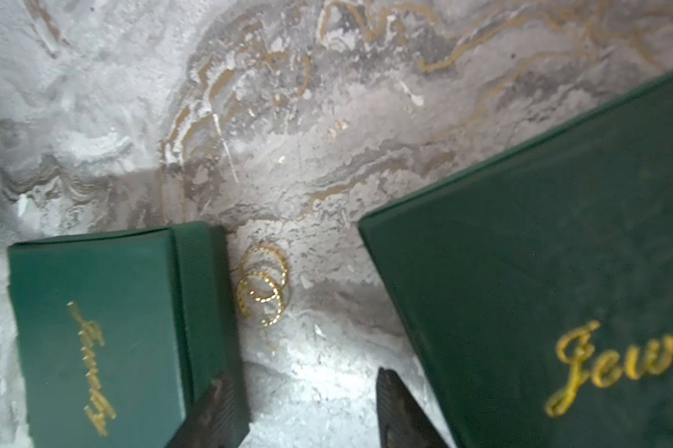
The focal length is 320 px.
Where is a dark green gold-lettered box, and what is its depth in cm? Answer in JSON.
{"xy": [127, 333], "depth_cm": 10.7}
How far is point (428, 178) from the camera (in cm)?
10.3
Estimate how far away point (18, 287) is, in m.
0.126
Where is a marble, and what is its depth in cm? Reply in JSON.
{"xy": [252, 77], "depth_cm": 12.2}
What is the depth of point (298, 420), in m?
0.126
